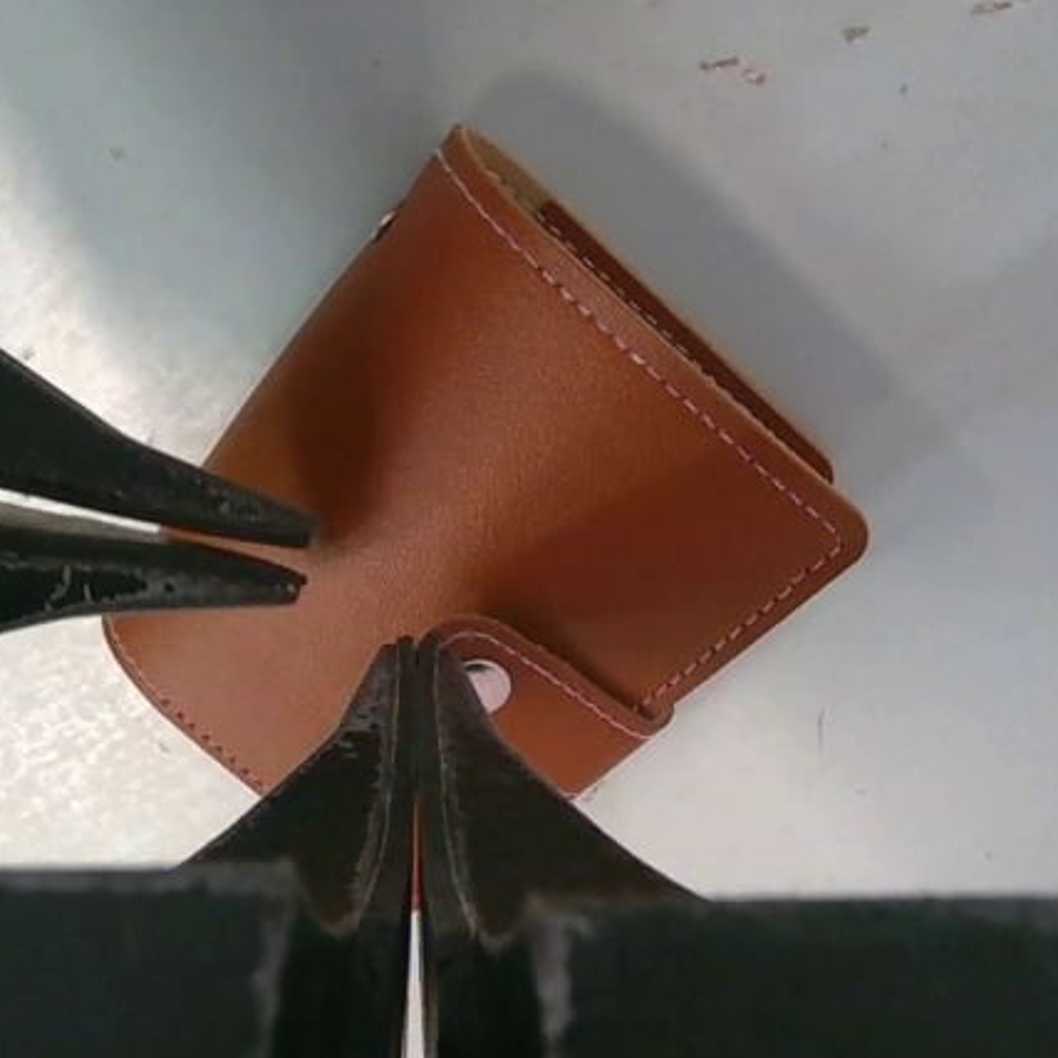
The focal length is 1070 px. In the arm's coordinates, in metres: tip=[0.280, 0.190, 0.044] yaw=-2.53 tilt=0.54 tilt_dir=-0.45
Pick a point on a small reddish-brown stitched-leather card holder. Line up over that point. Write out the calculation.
Small reddish-brown stitched-leather card holder: at (583, 509)
Going straight down, the gripper lands at: (437, 629)
Error right in the image ≈ 0.021 m
Error up in the image ≈ 0.022 m
Image right, in the arm's axes = (cos(yaw), sin(yaw)) = (cos(-2.53), sin(-2.53)) = (-0.819, -0.574)
Image up, in the arm's axes = (-sin(yaw), cos(yaw)) = (0.574, -0.819)
Move = error right * image right + error up * image up = 0.021 * (-0.819, -0.574) + 0.022 * (0.574, -0.819) = (-0.005, -0.030) m
Target = tip + move = (0.280, 0.190) + (-0.005, -0.030) = (0.275, 0.160) m
Length of the move = sqrt((-0.005)^2 + (-0.030)^2) = 0.030 m
Lined up before the move (within 0.02 m)? 0.030 >= 0.02, so no
